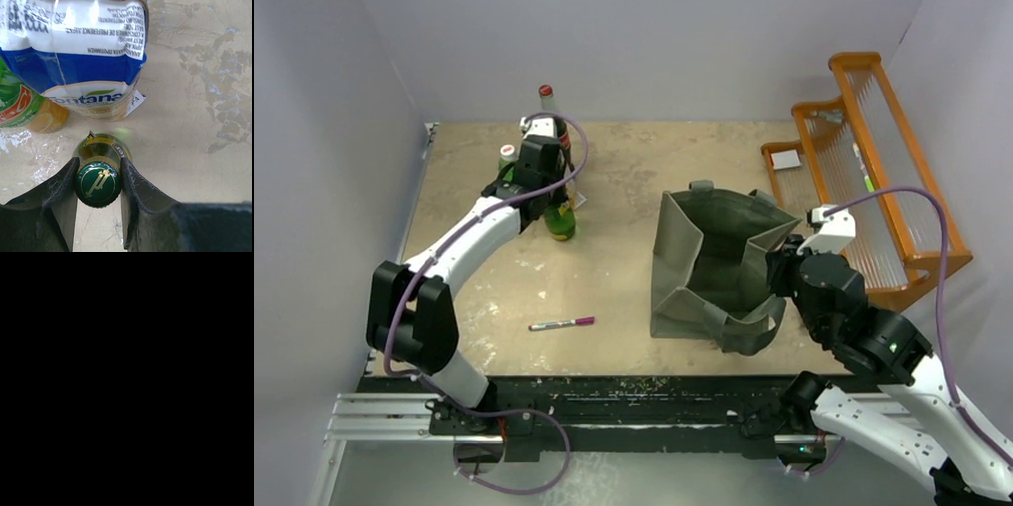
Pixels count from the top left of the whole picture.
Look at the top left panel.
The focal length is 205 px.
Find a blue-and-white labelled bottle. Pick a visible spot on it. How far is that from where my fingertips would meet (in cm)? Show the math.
Where the fingertips would meet: pixel (101, 162), depth ~ 14.8 cm
Blue-and-white labelled bottle: pixel (83, 52), depth ~ 7.6 cm
Ahead = object depth - fingertip depth = 7.6 - 14.8 = -7.2 cm
Right of the fingertips ~ -0.3 cm
Down from the fingertips ~ -5.3 cm
Straight-line distance = sqrt(ahead**2 + right**2 + down**2) = sqrt((-7.2)**2 + (-0.3)**2 + (-5.3)**2) = 8.9 cm
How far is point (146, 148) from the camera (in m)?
0.303
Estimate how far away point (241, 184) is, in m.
0.307
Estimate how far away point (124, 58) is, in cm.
7.9
